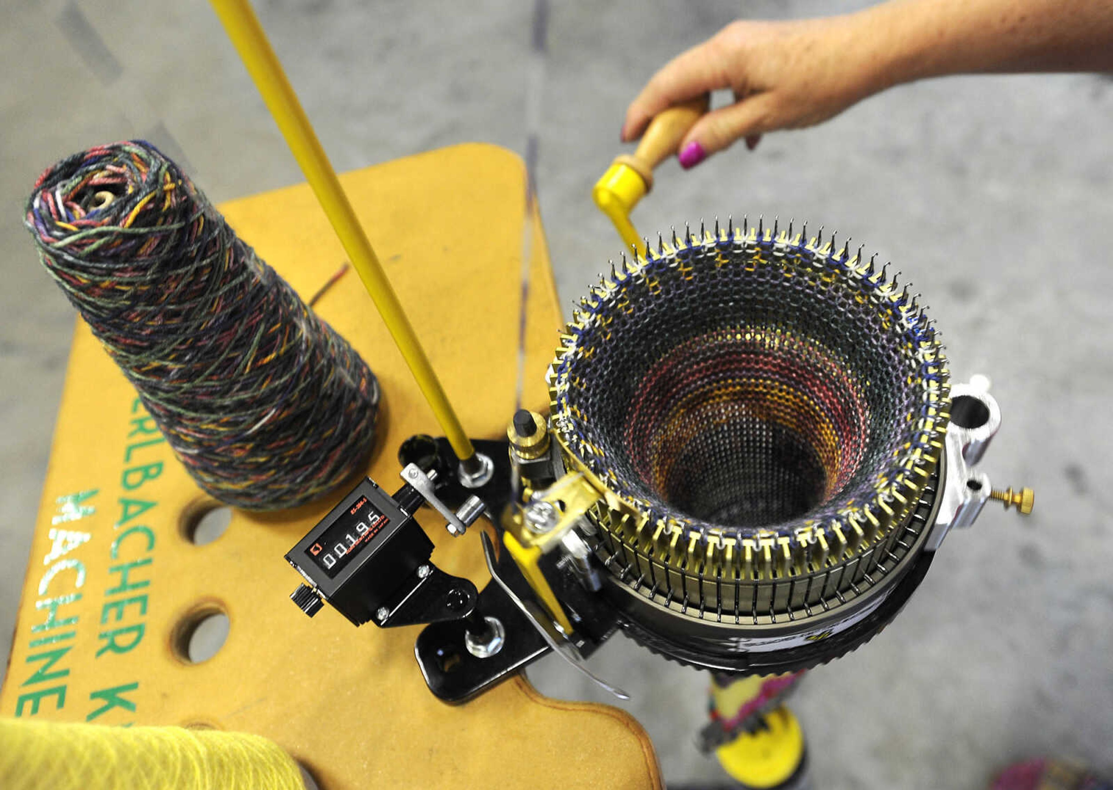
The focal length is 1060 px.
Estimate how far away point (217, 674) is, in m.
0.393
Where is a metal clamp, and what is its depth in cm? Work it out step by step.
Pixel: (966, 460)
Edges: (964, 526), (975, 386)
Size in pixels = √((975 - 964)² + (526 - 386)²) = 140 px
Real size ≈ 4.6 cm
Depth = focal length · real size / size in pixels = 1060 · 4.6 / 140 = 34.8 cm
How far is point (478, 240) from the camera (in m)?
0.487
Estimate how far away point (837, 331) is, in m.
0.322
